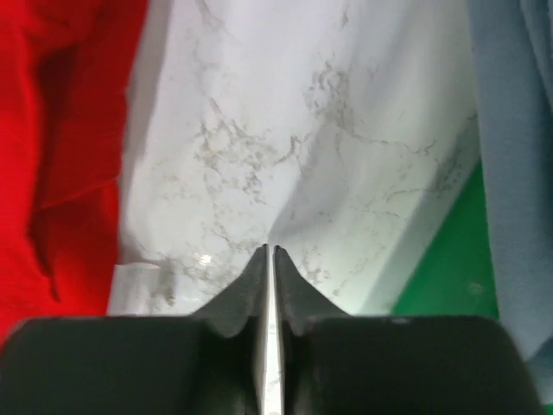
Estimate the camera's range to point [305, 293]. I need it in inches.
3.7 in.
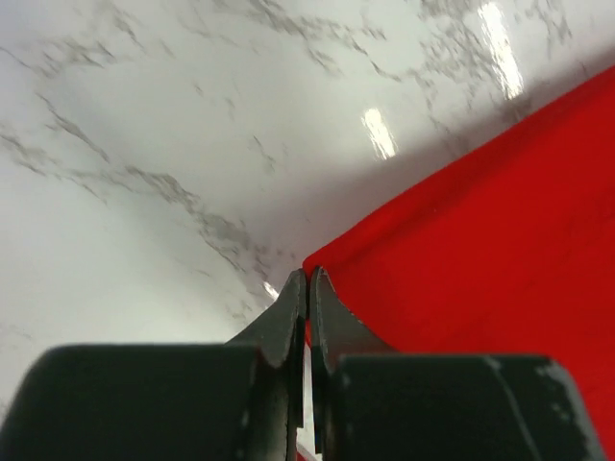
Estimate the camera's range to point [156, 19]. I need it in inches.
6.3 in.
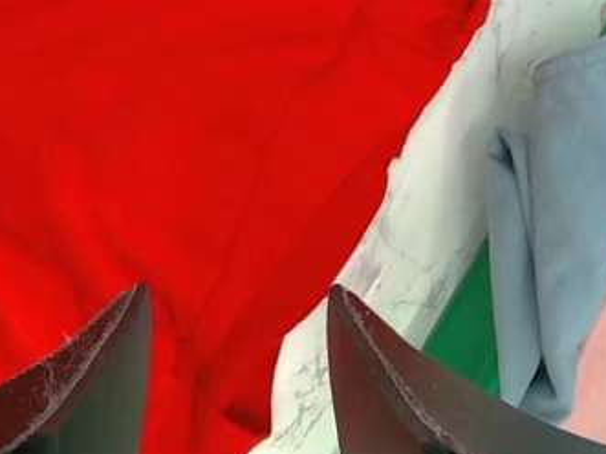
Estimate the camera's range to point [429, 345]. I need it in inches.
15.4 in.
